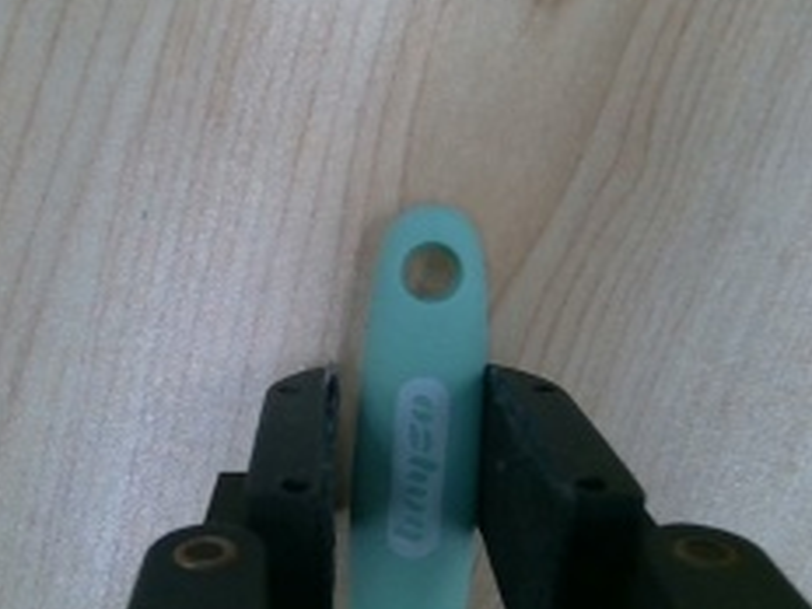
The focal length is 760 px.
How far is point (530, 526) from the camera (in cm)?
7.8
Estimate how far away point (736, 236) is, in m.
0.105
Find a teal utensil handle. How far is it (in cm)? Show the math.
Position in the image: (425, 362)
Edge pixels: (351, 503), (473, 512)
Size in pixels = √((473 − 351)² + (512 − 503)²) = 122 px
Physical size ≈ 1.5 cm
Depth = focal length × physical size / size in pixels = 760 × 1.5 / 122 = 9.3 cm
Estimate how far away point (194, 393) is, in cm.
11.0
